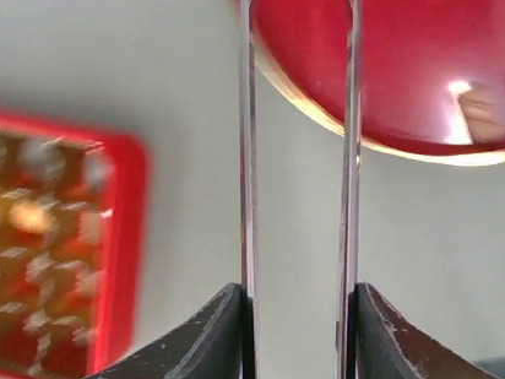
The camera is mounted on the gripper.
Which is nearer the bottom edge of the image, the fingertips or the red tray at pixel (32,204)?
the fingertips
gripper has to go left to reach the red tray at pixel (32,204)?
yes
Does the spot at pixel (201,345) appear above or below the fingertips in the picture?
below
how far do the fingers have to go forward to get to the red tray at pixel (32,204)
155 mm
